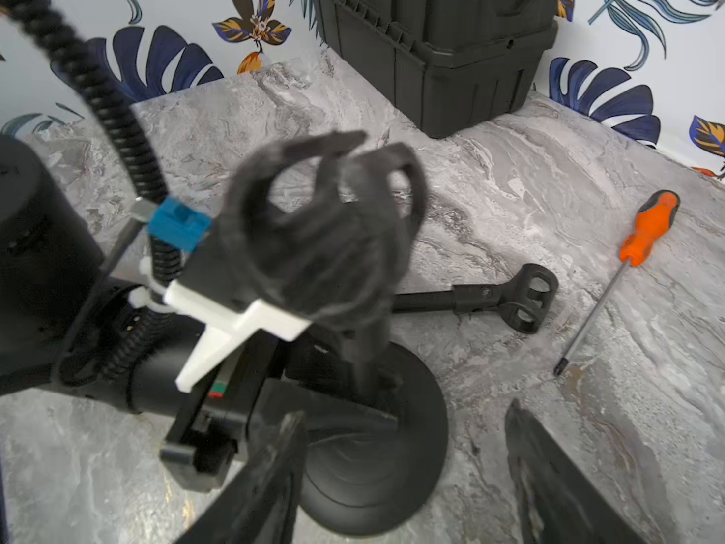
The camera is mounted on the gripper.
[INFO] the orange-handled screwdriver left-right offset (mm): right 257
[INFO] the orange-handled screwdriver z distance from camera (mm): 349
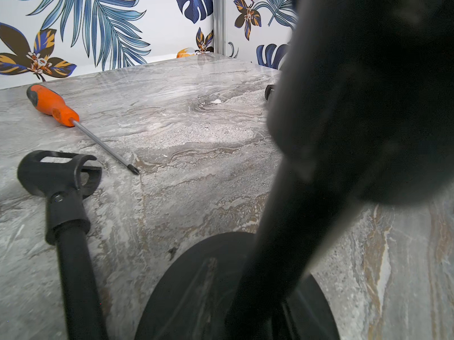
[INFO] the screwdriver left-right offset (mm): left 271
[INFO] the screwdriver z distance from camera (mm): 264
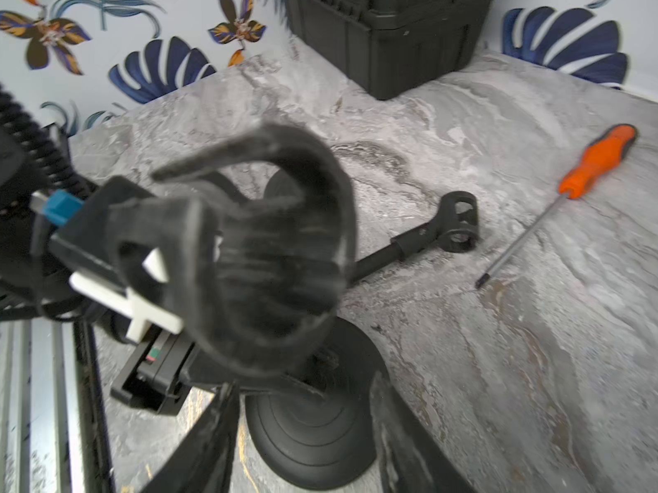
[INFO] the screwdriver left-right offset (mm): right 309
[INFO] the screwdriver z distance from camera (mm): 290
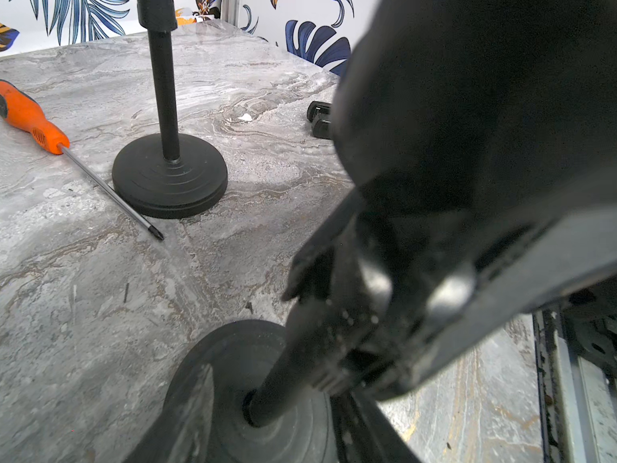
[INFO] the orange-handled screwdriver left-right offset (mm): left 257
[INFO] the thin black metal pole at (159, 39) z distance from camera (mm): 191
